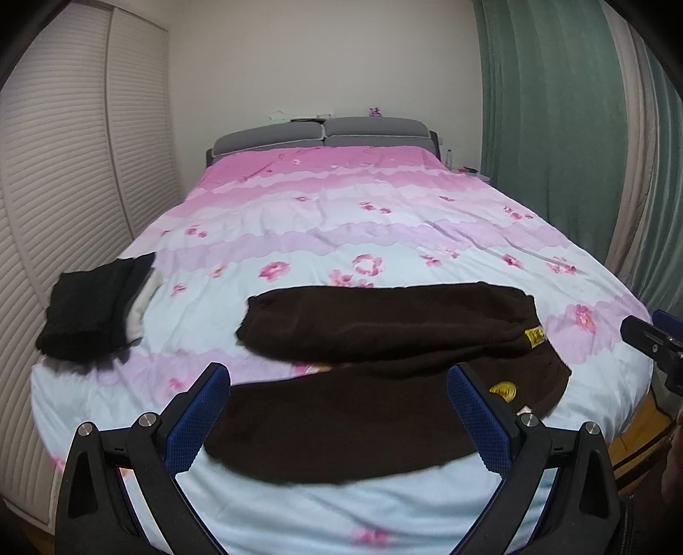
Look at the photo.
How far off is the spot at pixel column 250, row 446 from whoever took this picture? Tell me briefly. About 24.9 cm.
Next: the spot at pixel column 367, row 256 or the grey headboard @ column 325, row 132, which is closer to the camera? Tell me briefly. The spot at pixel column 367, row 256, I think.
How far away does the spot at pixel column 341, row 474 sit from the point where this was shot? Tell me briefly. The spot at pixel column 341, row 474 sits about 22.1 cm away.
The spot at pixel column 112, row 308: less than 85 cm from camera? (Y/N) Y
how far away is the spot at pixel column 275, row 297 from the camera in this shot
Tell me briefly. The camera is 46.6 cm from the spot at pixel column 275, row 297.
